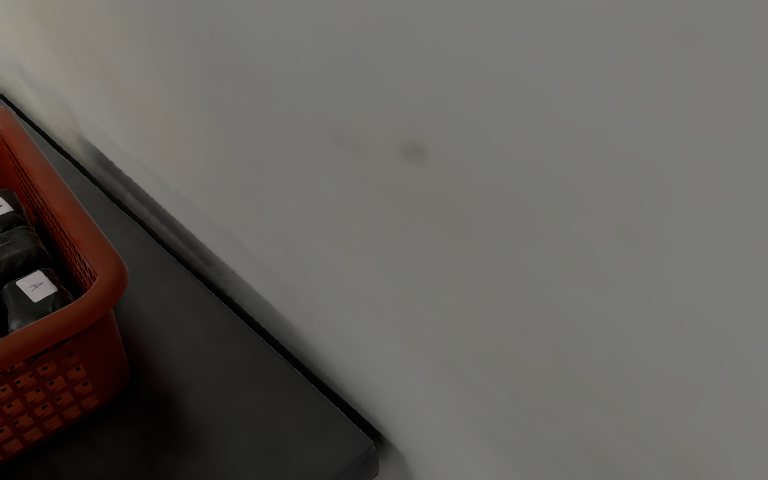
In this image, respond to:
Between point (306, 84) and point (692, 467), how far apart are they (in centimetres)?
20.5

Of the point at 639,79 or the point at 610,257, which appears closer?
the point at 639,79

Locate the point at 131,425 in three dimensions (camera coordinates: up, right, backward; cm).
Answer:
(-12.7, -17.3, -38.6)

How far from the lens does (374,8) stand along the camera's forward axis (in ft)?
0.624

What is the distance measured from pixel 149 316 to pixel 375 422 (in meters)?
0.217

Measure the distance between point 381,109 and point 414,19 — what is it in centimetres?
4.2

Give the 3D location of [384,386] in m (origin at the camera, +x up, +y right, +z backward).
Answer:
(-0.089, 0.000, -0.341)

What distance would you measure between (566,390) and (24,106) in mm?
875

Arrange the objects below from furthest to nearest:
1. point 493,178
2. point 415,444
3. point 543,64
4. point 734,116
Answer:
1. point 415,444
2. point 493,178
3. point 543,64
4. point 734,116

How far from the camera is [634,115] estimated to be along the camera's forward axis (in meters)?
0.141

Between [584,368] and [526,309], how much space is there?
0.029m

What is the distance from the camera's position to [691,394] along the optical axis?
171 mm

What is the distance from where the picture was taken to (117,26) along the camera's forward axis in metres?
0.378

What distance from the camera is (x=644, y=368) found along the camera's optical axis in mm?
180

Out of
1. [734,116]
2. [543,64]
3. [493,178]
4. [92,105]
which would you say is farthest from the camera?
[92,105]

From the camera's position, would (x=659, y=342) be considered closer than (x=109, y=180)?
Yes

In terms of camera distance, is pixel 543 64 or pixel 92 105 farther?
pixel 92 105

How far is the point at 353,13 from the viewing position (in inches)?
7.84

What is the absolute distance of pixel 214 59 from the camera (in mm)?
296

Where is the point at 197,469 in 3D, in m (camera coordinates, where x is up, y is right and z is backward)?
(-0.146, -0.119, -0.357)

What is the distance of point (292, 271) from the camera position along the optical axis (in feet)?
1.182

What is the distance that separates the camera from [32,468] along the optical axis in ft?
1.202
